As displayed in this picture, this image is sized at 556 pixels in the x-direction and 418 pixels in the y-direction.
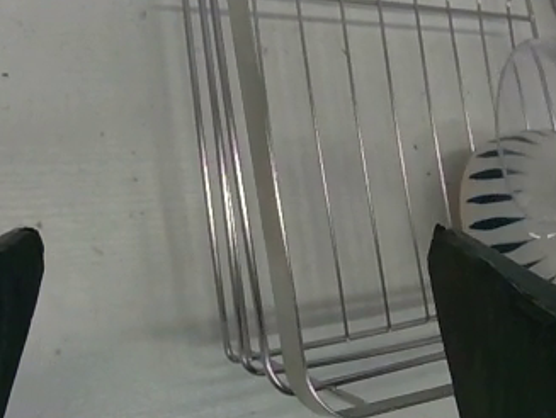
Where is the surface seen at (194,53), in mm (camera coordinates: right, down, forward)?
(-46, -86, 361)

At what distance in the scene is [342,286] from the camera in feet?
1.276

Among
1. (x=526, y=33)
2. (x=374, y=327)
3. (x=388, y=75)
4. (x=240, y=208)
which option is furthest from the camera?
(x=526, y=33)

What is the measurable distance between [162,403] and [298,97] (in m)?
0.187

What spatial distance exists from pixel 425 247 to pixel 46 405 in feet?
0.795

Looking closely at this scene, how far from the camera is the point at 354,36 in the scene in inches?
16.67

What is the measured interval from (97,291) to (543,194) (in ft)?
0.672

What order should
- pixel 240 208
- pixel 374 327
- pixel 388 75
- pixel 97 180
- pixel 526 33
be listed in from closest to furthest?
pixel 97 180, pixel 240 208, pixel 374 327, pixel 388 75, pixel 526 33

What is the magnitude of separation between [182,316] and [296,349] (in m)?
0.110

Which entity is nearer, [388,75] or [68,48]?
[68,48]

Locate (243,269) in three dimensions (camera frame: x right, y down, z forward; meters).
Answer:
(-0.018, 0.032, 0.360)

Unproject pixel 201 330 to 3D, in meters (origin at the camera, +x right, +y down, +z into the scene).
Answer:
(-0.039, 0.062, 0.342)

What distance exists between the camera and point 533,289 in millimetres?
102

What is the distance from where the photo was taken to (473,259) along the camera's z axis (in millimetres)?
123

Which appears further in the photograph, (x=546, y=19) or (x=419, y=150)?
(x=546, y=19)

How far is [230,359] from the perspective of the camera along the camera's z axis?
344 millimetres

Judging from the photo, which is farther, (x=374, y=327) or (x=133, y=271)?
(x=374, y=327)

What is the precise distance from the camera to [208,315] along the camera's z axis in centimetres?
34.6

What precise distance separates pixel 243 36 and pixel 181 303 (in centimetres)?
14.6

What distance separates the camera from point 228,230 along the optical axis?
358 mm

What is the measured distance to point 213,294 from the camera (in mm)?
348

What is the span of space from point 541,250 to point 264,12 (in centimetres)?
21.1

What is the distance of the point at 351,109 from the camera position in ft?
1.353
